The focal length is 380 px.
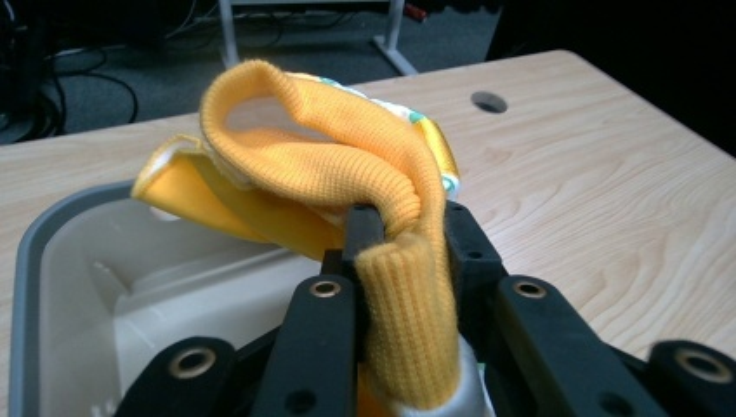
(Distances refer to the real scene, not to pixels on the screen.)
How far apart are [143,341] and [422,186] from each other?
23.2cm

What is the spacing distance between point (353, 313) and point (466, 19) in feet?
8.338

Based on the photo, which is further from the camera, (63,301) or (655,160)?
(655,160)

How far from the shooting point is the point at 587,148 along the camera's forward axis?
0.454 meters

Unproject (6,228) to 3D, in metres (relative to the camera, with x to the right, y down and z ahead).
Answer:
(-0.269, 0.015, 0.278)

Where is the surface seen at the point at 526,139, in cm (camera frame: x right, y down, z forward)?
(19.0, -8.3, 45.0)

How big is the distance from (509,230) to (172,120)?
35.1 centimetres

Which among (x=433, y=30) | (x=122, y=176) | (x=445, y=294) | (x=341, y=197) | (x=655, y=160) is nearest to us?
(x=445, y=294)

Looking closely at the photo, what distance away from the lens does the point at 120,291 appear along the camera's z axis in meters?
0.249

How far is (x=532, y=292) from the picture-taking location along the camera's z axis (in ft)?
0.240

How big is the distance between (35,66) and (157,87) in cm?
37.9

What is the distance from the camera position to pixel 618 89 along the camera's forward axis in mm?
565

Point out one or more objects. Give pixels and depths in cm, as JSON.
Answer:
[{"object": "ribbed orange cuff", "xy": [348, 148], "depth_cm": 10.9}]

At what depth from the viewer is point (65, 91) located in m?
1.334

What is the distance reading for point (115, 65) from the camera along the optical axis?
147.1 cm

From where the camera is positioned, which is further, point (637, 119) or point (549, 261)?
point (637, 119)

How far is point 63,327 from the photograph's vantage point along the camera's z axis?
7.29 inches

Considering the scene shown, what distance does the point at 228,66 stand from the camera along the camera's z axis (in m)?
1.511
